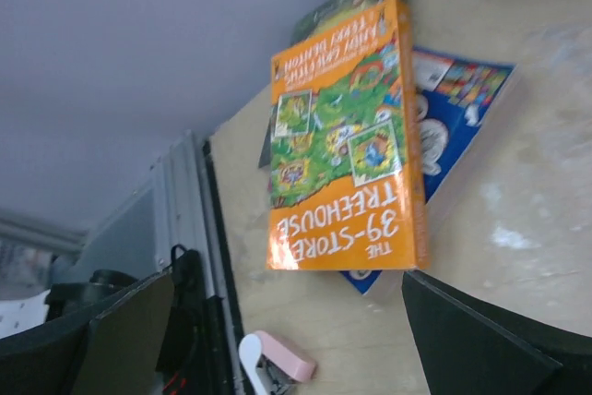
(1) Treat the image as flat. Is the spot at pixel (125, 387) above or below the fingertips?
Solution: Below.
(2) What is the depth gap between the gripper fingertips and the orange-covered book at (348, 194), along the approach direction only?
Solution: 0.128 m.
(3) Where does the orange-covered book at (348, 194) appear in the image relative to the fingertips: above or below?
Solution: Above.
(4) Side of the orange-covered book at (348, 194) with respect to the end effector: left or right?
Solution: Right.
